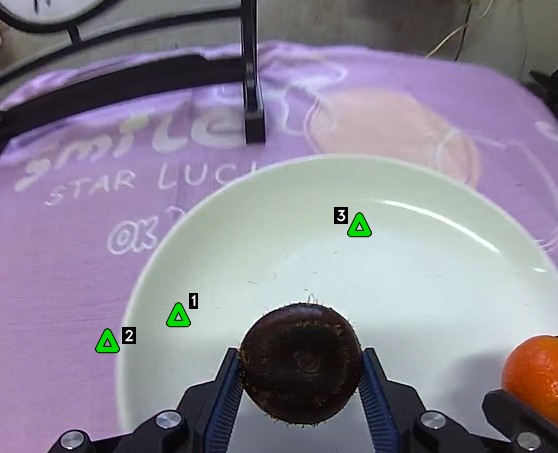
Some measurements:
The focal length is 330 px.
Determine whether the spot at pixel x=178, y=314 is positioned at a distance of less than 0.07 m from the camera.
No.
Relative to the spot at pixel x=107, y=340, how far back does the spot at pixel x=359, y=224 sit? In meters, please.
0.042 m.
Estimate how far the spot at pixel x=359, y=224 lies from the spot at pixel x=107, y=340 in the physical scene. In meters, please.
0.169 m.
